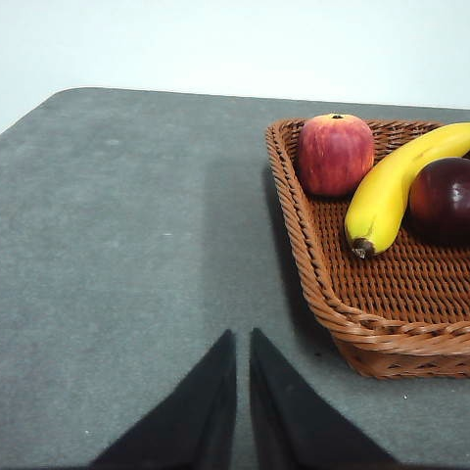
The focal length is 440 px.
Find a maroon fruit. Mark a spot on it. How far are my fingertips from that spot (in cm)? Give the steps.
Where the fingertips would meet: at (246, 342), depth ≈ 12.3 cm
Maroon fruit: at (453, 198), depth ≈ 32.5 cm
Forward = object depth - fingertip depth = 32.5 - 12.3 = 20.2 cm
Right of the fingertips ≈ 15.2 cm
Down from the fingertips ≈ -5.7 cm
Straight-line distance = √(forward² + right² + down²) = √(20.2² + 15.2² + (-5.7)²) = 25.9 cm
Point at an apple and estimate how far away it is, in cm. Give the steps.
Position in the image: (334, 155)
Opposite edges: (336, 115), (336, 196)
Apparent size = 196 - 115 = 81 px
Real size ≈ 7.0 cm
Distance = focal length · real size / apparent size = 440 · 7.0 / 81 = 38.0 cm
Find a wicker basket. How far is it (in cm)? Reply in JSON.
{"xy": [354, 322], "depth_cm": 20.9}
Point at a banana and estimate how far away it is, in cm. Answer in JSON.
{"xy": [392, 180], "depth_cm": 35.6}
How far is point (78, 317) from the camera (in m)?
0.281
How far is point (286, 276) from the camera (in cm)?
32.7
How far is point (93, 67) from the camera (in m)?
0.673
